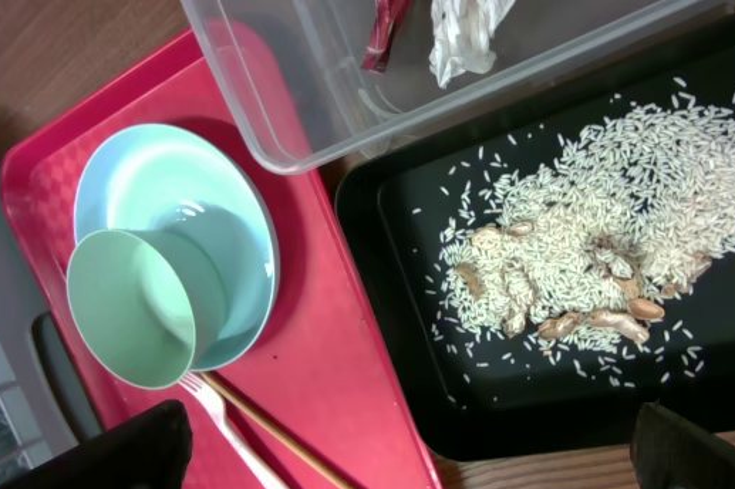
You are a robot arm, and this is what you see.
Laterally, the red tray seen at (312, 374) lies away from the gripper tips by 3 inches to the left.
To be level with the red tray, the gripper must still advance 8 inches.
